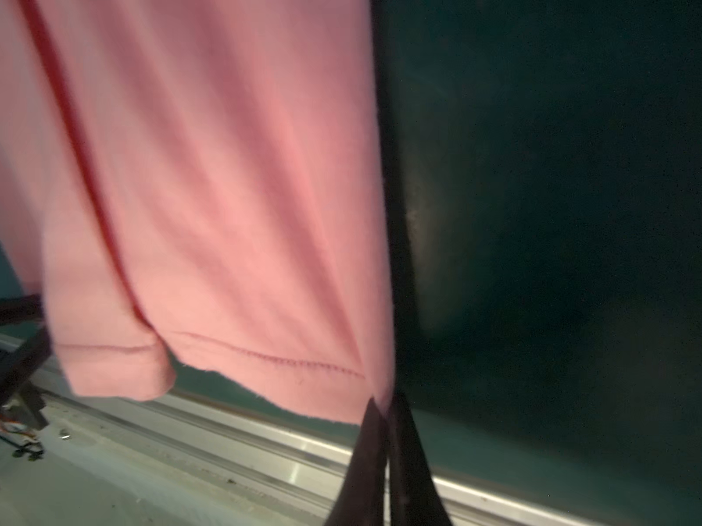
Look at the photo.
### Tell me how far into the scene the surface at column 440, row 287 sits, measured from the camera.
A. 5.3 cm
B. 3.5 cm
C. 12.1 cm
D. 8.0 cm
D. 8.0 cm

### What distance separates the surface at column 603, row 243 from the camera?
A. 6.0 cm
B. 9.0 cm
A. 6.0 cm

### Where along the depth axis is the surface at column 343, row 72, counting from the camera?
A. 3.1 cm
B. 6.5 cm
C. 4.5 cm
B. 6.5 cm

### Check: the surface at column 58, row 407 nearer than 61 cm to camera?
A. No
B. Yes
B. Yes

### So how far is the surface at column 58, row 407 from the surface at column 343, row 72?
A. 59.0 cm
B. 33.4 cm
B. 33.4 cm

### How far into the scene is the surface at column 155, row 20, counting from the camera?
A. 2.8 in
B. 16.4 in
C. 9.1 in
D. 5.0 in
A. 2.8 in

